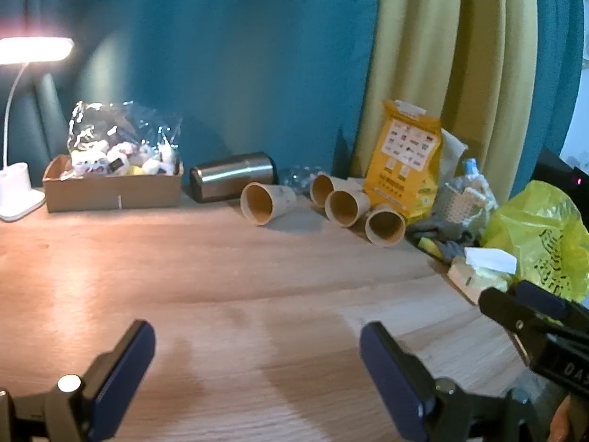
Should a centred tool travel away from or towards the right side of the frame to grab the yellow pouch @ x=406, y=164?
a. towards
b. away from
a
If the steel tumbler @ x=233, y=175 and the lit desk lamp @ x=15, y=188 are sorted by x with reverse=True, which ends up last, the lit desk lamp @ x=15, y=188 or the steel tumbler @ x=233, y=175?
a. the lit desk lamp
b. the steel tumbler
a
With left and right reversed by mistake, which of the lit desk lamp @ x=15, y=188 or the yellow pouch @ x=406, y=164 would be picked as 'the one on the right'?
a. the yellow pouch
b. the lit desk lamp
b
